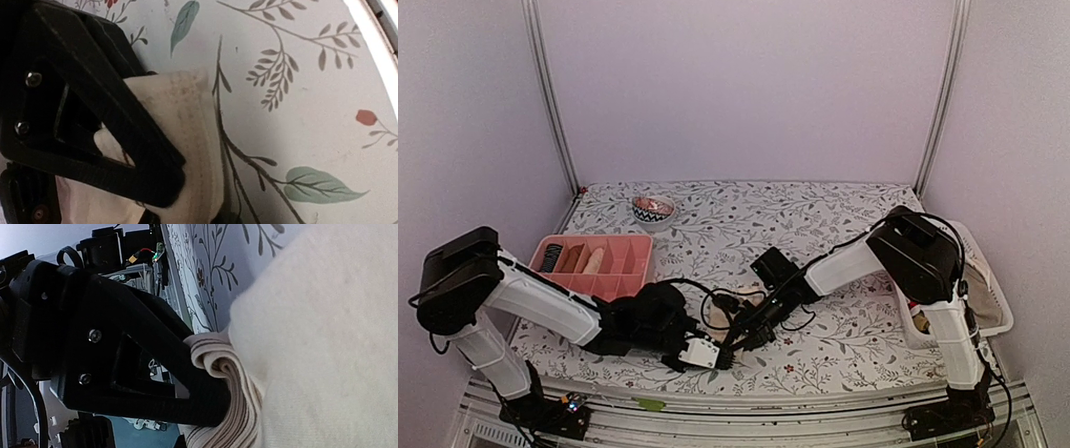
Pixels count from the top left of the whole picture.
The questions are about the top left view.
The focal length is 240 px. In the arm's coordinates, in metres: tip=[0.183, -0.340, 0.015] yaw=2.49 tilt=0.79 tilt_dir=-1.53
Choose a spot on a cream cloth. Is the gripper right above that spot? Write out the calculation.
Cream cloth: pixel (190, 105)
Spot straight below the gripper: (181, 213)
Error right in the image: about 0.014 m
Error up in the image: about 0.046 m
Image right, in the arm's axes = (cos(yaw), sin(yaw)) = (cos(2.49), sin(2.49)) = (-0.795, 0.606)
Image up, in the arm's axes = (-sin(yaw), cos(yaw)) = (-0.606, -0.795)
Move = error right * image right + error up * image up = 0.014 * (-0.795, 0.606) + 0.046 * (-0.606, -0.795) = (-0.039, -0.028) m
New position = tip + move = (0.183, -0.340) + (-0.039, -0.028) = (0.144, -0.368) m
Distance to move = sqrt((-0.039)^2 + (-0.028)^2) = 0.048 m
Lined up (within 0.02 m)? 0.048 >= 0.02, so no
